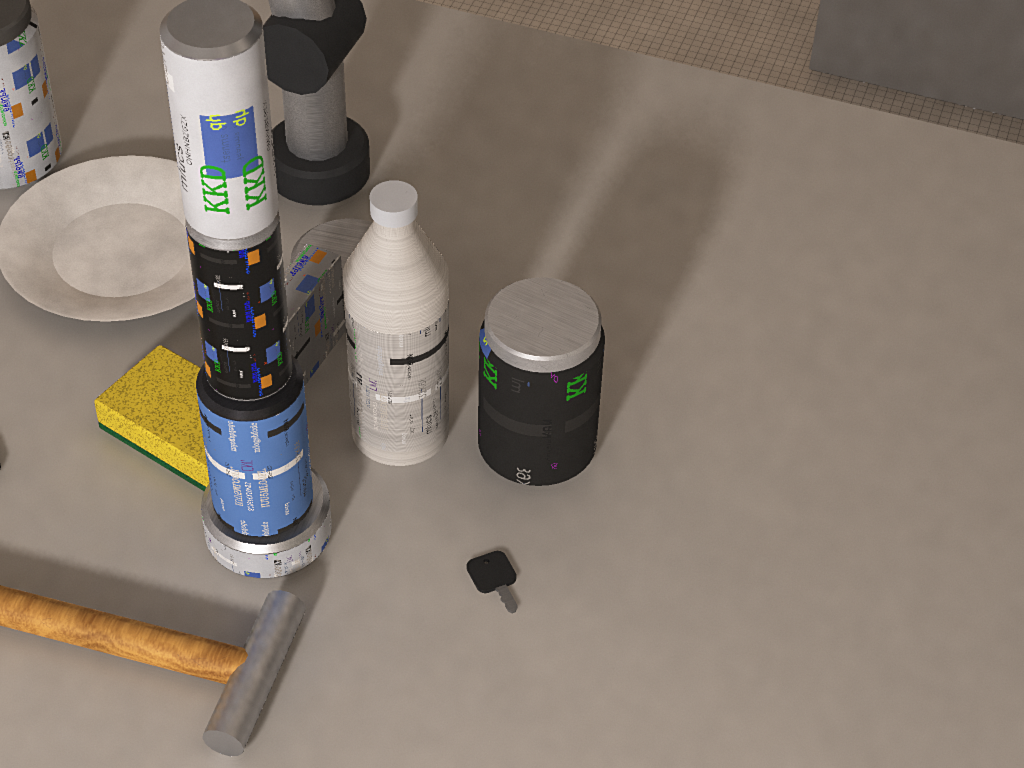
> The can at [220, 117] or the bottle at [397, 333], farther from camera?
bottle
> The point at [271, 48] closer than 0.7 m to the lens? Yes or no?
No.
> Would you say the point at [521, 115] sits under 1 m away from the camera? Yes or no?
No.
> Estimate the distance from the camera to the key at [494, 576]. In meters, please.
1.30
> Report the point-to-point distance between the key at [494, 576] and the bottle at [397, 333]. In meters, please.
0.17
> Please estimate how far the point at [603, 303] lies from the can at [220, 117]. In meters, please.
0.51
